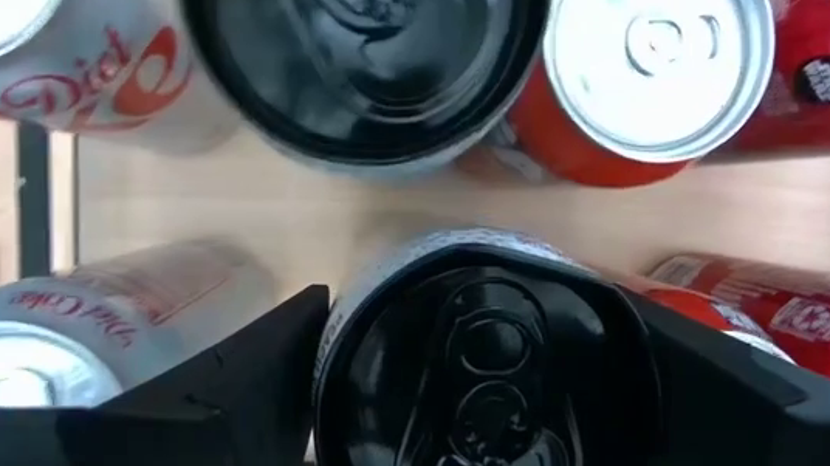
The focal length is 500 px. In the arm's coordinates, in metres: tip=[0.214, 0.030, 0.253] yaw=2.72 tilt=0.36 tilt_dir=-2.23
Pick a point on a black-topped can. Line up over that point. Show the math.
Black-topped can: at (463, 376)
Going straight down, the gripper lands at: (470, 302)
Offset right in the picture ≈ -0.006 m
Offset up in the picture ≈ -0.005 m
Picture right, in the arm's axes = (cos(yaw), sin(yaw)) = (cos(2.72), sin(2.72)) = (-0.912, 0.409)
Picture up, in the arm's axes = (-sin(yaw), cos(yaw)) = (-0.409, -0.912)
Move = offset right × picture right + offset up × picture up = -0.006 × (-0.912, 0.409) + (-0.005) × (-0.409, -0.912) = (0.008, 0.002) m
Goal = tip + move = (0.214, 0.030) + (0.008, 0.002) = (0.222, 0.032) m
Distance to move = √(0.008² + 0.002²) = 0.008 m
Lined up to begin with (within 0.02 m)? 0.008 < 0.02, so yes
